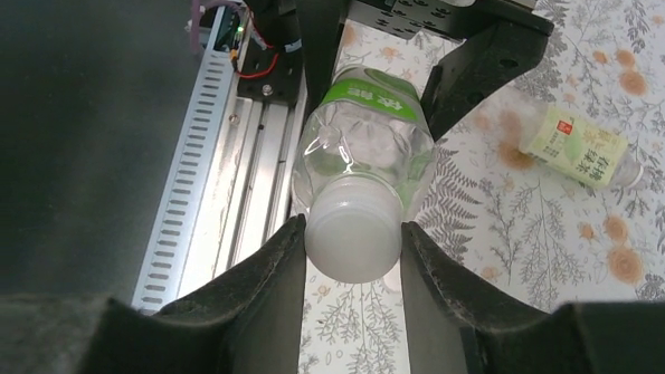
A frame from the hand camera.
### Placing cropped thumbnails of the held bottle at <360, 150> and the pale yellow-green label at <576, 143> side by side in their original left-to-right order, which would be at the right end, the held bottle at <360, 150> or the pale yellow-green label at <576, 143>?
the pale yellow-green label

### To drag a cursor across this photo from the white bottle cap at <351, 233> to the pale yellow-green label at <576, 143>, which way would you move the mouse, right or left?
right

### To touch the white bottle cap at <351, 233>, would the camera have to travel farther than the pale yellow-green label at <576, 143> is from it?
no

